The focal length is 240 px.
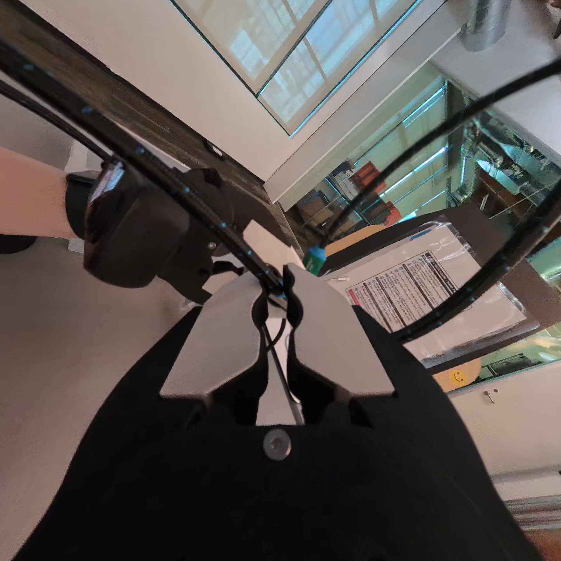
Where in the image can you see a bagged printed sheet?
(425,288)

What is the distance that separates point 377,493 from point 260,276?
8.2 centimetres

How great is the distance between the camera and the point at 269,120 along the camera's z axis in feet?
9.517

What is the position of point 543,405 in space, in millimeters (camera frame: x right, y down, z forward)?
(3049, 1456, 2730)

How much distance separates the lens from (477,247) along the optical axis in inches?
18.06

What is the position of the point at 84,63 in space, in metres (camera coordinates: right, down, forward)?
(-1.538, -1.698, 1.842)

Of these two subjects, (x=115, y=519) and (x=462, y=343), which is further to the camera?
(x=462, y=343)

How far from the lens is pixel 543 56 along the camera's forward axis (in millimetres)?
2086

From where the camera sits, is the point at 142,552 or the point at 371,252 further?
the point at 371,252

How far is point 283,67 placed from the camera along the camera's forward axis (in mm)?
2536

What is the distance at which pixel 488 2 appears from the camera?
2011mm

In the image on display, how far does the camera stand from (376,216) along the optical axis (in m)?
4.630

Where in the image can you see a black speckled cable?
(152,157)

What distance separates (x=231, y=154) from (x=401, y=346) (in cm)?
350.4

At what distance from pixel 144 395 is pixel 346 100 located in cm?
387.0

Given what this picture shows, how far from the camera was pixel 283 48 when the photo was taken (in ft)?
7.836

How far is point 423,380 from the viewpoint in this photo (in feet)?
0.220

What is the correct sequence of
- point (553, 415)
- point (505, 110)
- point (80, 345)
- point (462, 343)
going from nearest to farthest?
1. point (80, 345)
2. point (462, 343)
3. point (505, 110)
4. point (553, 415)

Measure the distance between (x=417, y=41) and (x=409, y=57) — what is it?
0.178 m
